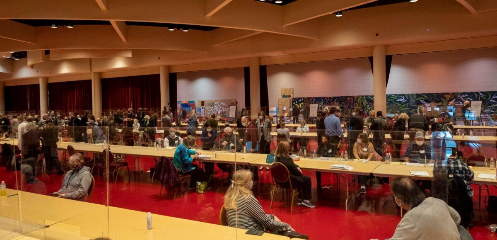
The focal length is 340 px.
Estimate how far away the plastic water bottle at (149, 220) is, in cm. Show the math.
Edges: (148, 211), (149, 230)
Actual size ≈ 16.8 cm
Apparent size = √((149 - 148)² + (230 - 211)²) = 19 px
Depth = focal length · actual size / apparent size = 340 · 16.8 / 19 = 300.6 cm
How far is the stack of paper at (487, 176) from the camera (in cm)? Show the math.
Edges: (477, 175), (495, 177)
Actual size ≈ 26.4 cm
Apparent size = √((495 - 477)² + (177 - 175)²) = 18 px
Depth = focal length · actual size / apparent size = 340 · 26.4 / 18 = 498.7 cm
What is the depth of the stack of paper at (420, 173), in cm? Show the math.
Edges: (410, 173), (428, 173)
Actual size ≈ 27.1 cm
Apparent size = 428 - 410 = 18 px
Depth = focal length · actual size / apparent size = 340 · 27.1 / 18 = 511.9 cm
